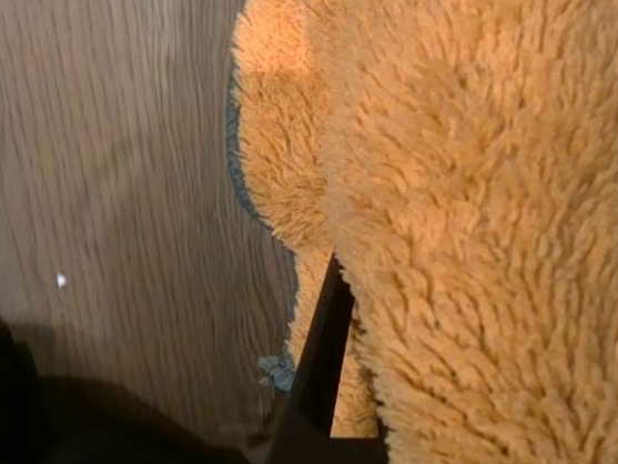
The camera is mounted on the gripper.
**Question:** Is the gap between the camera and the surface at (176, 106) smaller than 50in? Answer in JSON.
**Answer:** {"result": true}

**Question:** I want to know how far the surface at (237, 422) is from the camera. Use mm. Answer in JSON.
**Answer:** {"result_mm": 566}

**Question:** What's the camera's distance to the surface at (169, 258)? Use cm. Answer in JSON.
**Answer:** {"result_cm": 51.3}

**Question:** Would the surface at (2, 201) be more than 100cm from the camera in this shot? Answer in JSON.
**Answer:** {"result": false}

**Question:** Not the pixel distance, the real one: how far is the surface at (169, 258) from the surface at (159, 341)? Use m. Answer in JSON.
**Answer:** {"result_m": 0.071}

